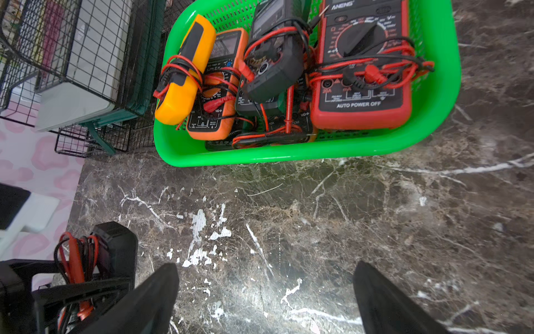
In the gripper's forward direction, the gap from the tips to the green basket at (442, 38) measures 136 mm.
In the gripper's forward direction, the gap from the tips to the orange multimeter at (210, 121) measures 211 mm.
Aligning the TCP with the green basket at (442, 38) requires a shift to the right.
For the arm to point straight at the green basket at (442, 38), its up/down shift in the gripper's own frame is 109 mm up.
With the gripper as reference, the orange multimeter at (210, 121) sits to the left.
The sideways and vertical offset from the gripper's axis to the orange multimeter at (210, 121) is 82 mm to the left and 22 mm up.
